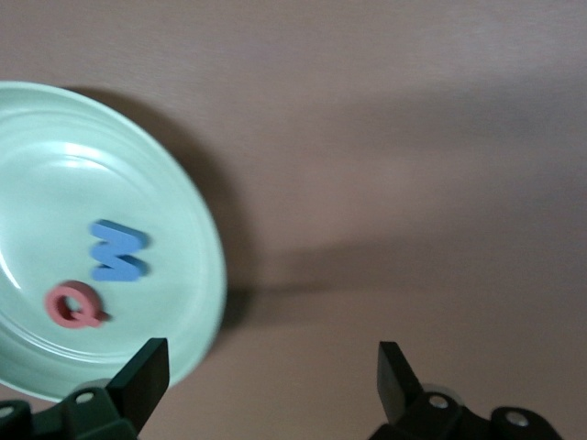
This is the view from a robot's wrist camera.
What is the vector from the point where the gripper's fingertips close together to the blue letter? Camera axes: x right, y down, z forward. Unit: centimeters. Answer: (-9.7, -4.6, 4.8)
